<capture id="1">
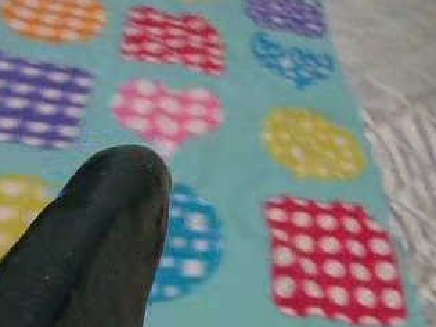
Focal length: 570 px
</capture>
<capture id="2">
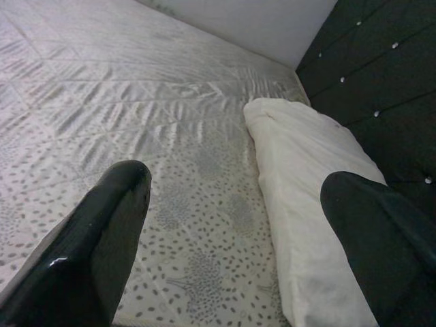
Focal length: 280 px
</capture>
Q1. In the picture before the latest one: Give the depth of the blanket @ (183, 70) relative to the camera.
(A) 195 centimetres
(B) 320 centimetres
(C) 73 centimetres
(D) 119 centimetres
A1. C

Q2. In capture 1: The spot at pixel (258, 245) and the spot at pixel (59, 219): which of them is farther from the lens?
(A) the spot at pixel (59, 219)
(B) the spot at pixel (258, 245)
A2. B

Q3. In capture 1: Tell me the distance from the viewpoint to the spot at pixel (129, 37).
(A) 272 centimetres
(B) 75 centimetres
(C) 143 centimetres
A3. B

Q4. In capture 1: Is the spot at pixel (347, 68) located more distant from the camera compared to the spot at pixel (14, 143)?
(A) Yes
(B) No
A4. A

